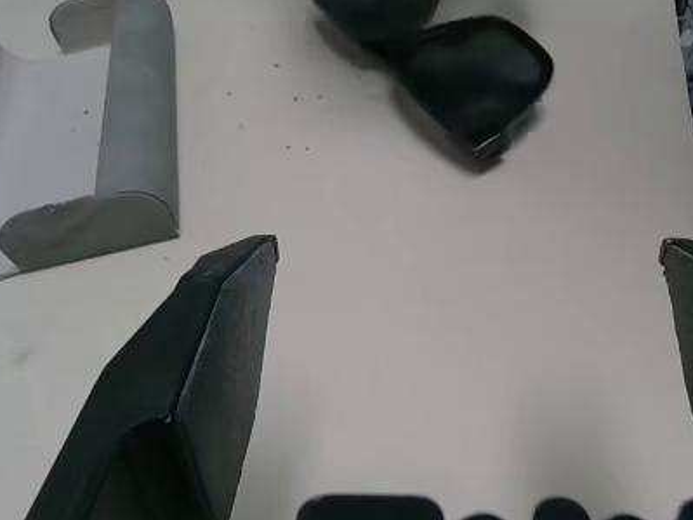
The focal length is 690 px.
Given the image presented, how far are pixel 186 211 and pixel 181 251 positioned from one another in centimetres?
2.0

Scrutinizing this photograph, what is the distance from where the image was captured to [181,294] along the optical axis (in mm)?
100

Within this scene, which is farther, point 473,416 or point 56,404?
point 56,404

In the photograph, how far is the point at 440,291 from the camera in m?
0.213

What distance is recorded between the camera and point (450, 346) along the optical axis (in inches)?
7.83

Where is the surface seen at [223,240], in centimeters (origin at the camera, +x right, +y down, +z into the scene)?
(-4.3, -0.7, 24.3)

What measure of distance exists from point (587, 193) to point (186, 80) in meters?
0.189

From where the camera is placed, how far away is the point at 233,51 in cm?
32.7

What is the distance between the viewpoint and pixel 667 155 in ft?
0.767

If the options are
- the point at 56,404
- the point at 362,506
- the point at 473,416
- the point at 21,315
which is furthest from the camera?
the point at 21,315

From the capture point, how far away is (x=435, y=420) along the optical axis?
0.605 ft

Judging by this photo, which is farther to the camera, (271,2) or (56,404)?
(271,2)

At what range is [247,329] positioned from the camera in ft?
0.362

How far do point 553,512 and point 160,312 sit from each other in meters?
0.059

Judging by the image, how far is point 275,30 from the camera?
335 millimetres

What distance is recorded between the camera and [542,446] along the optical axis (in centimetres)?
17.4

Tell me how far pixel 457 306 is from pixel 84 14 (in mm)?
239

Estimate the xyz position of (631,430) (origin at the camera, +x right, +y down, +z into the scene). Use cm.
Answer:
(7.4, 4.4, 17.2)

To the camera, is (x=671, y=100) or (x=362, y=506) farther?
(x=671, y=100)

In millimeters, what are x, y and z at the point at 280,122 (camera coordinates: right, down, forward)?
(-27, -57, 284)

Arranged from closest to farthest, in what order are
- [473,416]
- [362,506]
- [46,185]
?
[362,506], [473,416], [46,185]

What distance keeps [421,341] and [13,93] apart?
0.755ft
